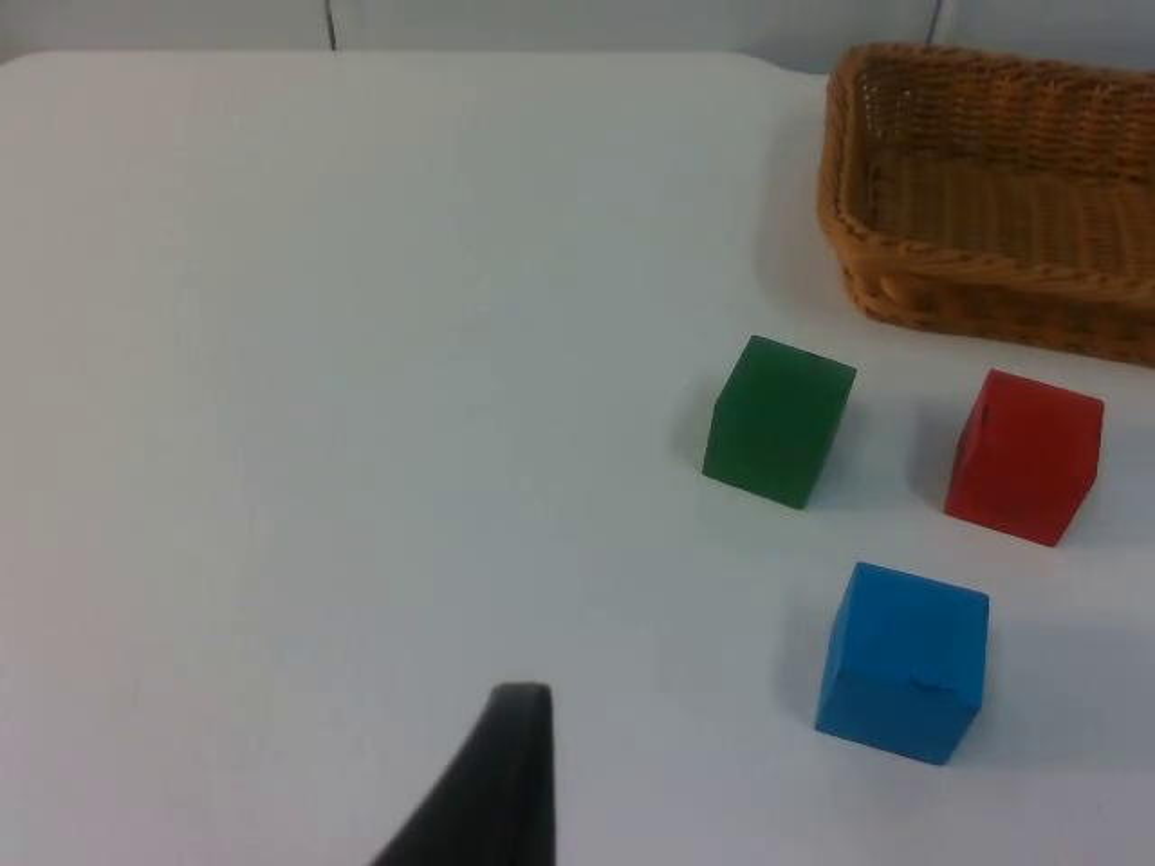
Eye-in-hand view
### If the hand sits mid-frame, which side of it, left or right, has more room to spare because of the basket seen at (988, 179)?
left

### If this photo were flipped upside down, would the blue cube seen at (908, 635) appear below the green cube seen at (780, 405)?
no

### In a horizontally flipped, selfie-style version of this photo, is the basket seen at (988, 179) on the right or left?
left

